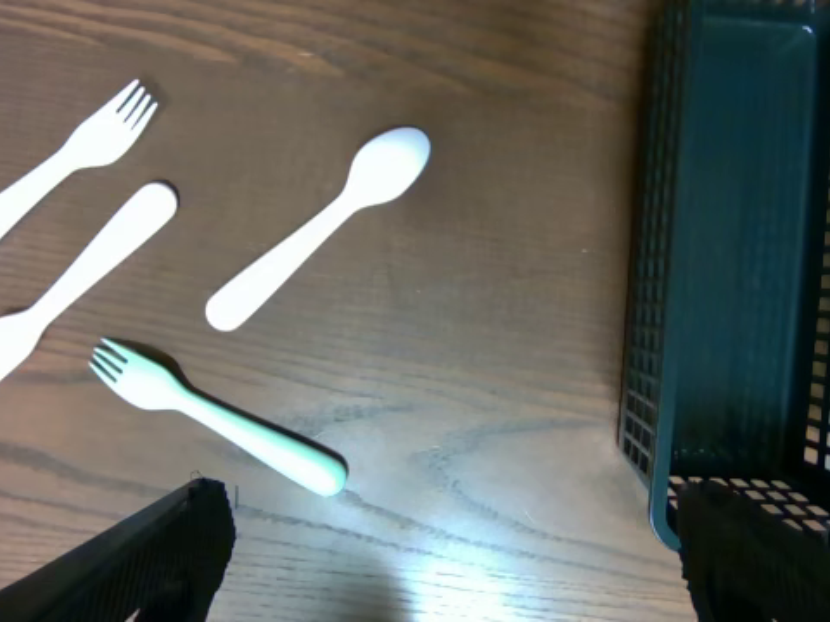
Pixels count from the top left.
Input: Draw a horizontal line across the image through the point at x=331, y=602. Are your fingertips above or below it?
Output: above
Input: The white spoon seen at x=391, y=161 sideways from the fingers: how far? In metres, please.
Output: left: 0.031
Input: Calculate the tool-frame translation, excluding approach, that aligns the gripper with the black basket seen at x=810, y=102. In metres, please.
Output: right: 0.212, then up: 0.039
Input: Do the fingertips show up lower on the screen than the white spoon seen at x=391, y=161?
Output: yes
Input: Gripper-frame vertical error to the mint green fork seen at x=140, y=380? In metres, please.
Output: down: 0.098
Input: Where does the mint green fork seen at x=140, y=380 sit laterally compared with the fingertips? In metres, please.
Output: left: 0.169
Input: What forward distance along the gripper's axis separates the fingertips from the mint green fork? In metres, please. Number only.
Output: 0.189
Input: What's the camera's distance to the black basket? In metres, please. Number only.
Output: 0.325
